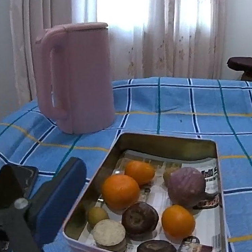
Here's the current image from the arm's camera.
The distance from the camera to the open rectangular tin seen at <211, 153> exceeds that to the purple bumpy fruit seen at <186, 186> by 7.6 centimeters.
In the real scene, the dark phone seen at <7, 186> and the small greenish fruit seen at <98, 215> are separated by 16.1 centimeters, point to point.
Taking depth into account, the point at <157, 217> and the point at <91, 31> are 32.1 centimeters apart.
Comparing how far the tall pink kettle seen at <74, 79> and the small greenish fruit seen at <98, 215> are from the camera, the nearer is the small greenish fruit.
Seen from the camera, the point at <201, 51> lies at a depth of 202.2 centimeters.
